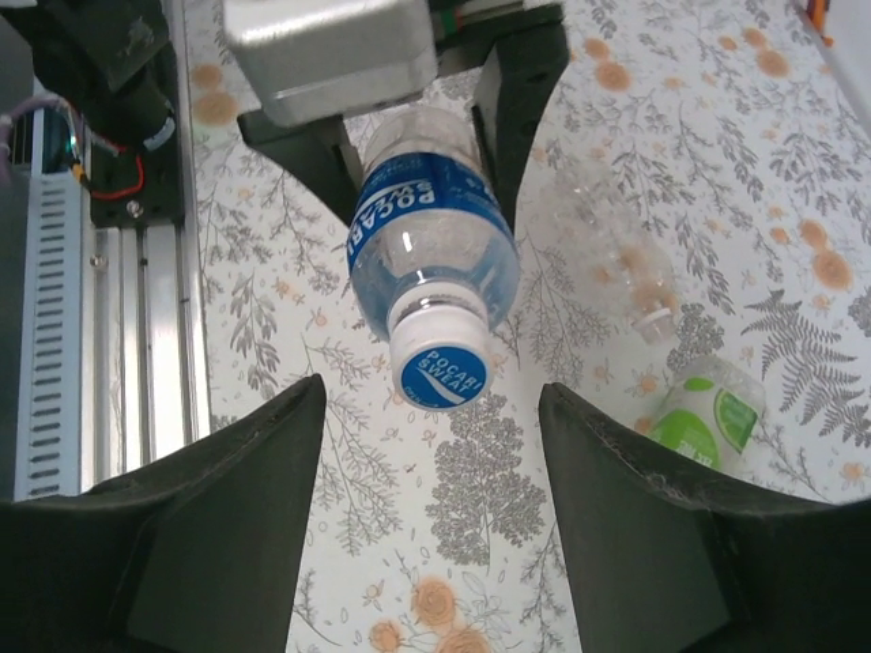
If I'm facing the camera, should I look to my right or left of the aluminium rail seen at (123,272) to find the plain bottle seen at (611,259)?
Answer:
Left
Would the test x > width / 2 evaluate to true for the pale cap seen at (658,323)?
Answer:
Yes
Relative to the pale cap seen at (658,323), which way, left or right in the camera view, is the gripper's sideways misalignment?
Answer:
Left
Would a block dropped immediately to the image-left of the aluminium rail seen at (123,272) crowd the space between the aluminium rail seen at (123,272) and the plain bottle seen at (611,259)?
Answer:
No
